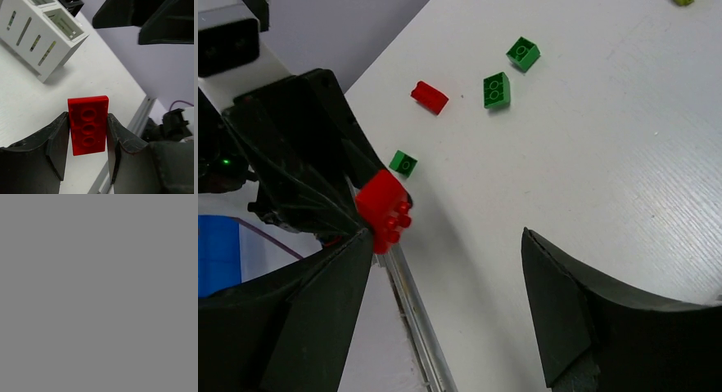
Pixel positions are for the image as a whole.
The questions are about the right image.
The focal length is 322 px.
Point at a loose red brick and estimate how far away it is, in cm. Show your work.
Location: (429, 96)
Endpoints: (423, 106), (435, 88)
Apparent size = √((435 − 423)² + (106 − 88)²) = 22 px
Real size ≈ 3.4 cm
Distance from the camera = focal length × real size / apparent size = 322 × 3.4 / 22 = 49.8 cm
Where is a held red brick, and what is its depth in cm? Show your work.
Location: (385, 208)
Endpoints: (372, 177), (398, 241)
Apparent size = √((398 − 372)² + (241 − 177)²) = 69 px
Real size ≈ 4.9 cm
Distance from the camera = focal length × real size / apparent size = 322 × 4.9 / 69 = 22.9 cm
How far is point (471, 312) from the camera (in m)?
0.398
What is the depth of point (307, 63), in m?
0.649
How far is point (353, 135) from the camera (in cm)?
24.5
